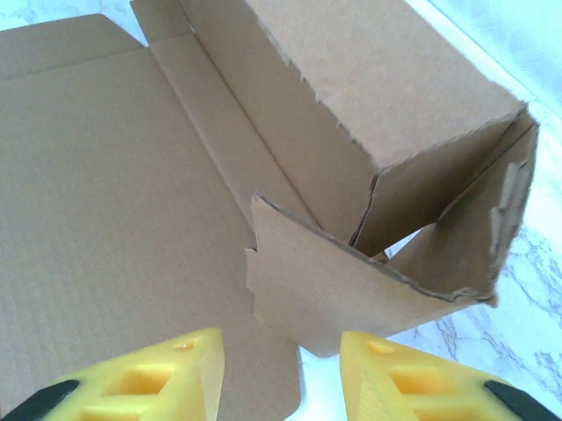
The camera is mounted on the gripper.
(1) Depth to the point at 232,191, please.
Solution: It's about 253 millimeters away.
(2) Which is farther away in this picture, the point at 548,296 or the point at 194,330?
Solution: My answer is the point at 548,296.
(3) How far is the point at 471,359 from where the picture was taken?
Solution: Estimated at 217 millimeters.
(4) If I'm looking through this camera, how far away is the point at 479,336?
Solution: The depth is 225 millimeters.
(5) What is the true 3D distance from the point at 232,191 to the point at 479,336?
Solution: About 194 millimeters, straight-line.
